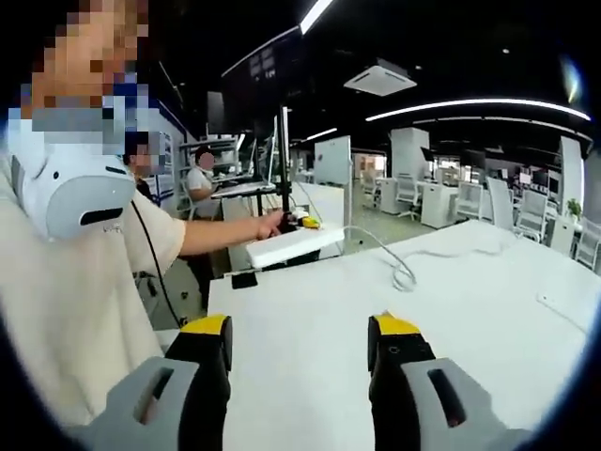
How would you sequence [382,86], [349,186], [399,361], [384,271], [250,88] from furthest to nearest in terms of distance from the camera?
[382,86]
[349,186]
[250,88]
[384,271]
[399,361]

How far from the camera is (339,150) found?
7.463 feet

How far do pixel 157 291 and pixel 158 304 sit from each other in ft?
0.36

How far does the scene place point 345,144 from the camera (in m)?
2.14

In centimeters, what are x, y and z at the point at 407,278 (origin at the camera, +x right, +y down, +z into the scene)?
(21.5, 10.0, 34.7)

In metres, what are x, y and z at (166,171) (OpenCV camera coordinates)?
(-2.551, -1.098, 3.054)

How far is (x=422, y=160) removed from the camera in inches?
174.25

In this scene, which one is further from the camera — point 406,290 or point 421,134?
point 421,134

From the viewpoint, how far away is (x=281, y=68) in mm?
623

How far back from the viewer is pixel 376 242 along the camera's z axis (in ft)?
8.13

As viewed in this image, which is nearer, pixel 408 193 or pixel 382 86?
pixel 382 86

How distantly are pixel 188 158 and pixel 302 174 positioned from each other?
9.924ft

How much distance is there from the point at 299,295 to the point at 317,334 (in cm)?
9.5

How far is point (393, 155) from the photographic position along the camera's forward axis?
4588mm

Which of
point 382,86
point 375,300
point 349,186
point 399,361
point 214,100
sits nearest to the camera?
point 399,361

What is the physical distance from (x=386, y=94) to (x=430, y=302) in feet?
12.56

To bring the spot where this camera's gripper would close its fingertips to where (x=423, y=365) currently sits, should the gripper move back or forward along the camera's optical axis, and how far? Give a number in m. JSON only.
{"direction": "back", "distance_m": 0.082}

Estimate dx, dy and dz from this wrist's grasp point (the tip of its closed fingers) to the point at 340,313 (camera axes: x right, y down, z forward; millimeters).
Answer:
(49, 72, 146)

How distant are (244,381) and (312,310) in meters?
0.15

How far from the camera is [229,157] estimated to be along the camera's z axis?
4.25 meters

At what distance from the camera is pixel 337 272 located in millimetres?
390

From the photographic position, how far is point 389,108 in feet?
12.01

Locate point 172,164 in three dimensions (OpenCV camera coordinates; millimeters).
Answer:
(-2700, -1352, 3402)

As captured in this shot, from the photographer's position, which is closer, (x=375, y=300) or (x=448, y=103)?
(x=375, y=300)

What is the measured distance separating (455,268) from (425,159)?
4.51 m

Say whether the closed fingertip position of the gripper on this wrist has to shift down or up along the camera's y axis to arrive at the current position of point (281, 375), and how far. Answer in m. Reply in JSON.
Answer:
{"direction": "down", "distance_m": 0.105}

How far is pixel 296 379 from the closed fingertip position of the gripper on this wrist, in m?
0.11
